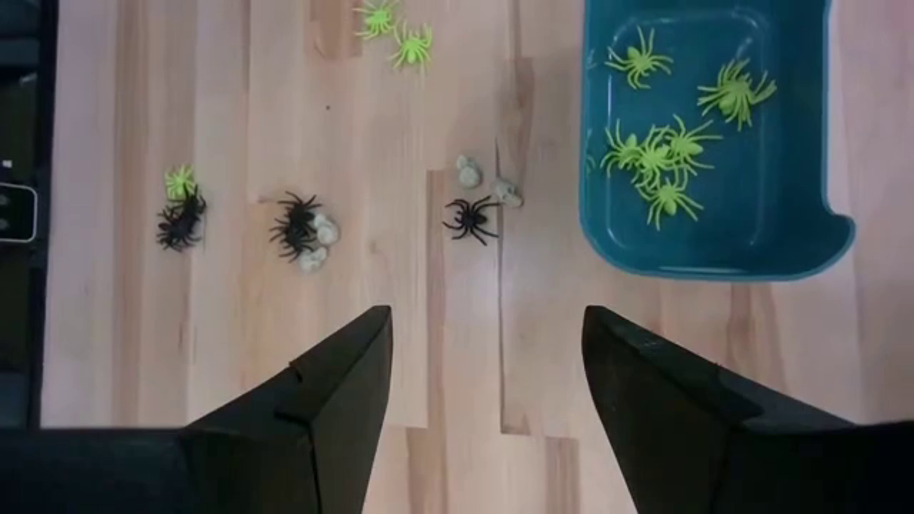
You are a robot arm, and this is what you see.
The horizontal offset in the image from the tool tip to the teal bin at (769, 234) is 141 millimetres right.
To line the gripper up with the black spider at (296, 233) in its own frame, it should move 114 millimetres left and 39 millimetres down.
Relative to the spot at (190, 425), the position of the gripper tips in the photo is higher.
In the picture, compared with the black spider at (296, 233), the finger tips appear lower.
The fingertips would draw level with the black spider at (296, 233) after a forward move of 192 millimetres.
